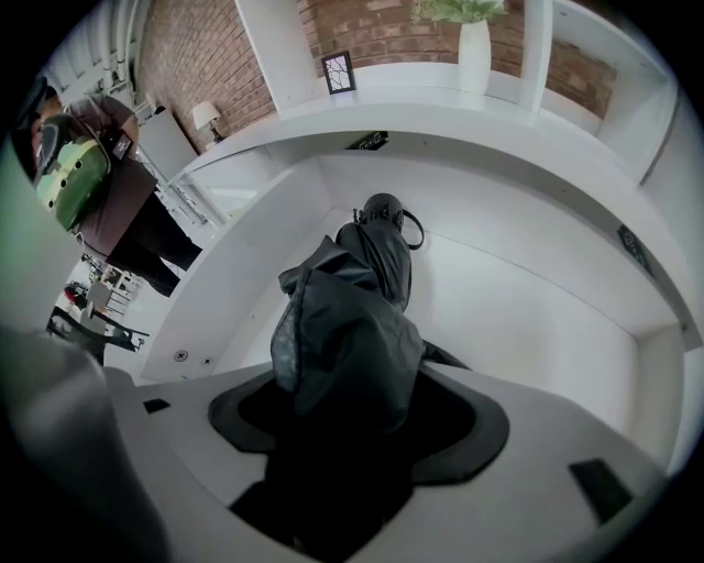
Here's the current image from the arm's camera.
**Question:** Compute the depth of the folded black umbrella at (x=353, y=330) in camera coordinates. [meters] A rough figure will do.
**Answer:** Approximately 0.08 meters

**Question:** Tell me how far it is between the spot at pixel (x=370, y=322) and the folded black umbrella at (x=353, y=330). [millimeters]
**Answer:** Approximately 9 millimeters

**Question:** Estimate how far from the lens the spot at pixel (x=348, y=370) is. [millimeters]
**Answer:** Approximately 73 millimeters

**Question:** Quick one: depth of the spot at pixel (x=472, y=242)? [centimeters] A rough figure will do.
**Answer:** Approximately 14 centimeters

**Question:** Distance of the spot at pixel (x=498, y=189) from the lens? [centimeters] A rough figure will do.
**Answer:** Approximately 9 centimeters

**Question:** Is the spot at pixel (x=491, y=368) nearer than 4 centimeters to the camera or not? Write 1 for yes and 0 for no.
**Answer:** 0

